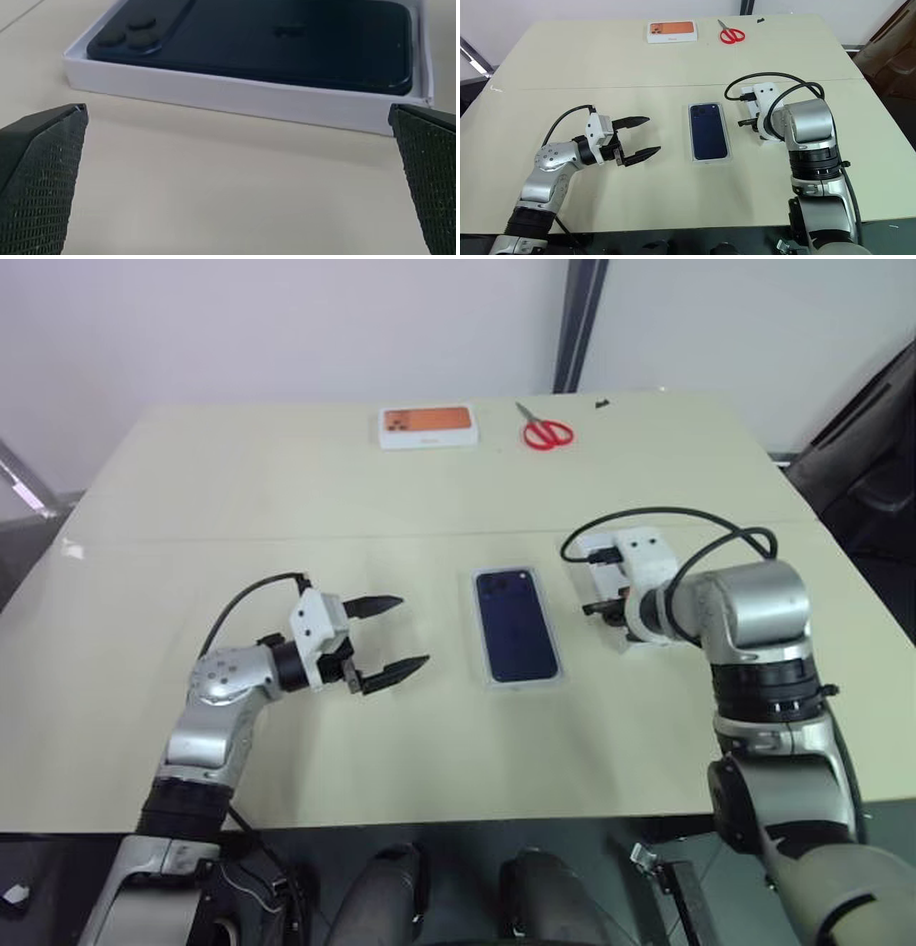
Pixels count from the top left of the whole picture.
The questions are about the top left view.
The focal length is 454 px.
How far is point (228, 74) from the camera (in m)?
0.208
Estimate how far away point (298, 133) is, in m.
0.197
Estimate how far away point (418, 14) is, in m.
0.243
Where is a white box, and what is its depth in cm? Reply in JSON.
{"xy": [232, 94], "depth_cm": 20.7}
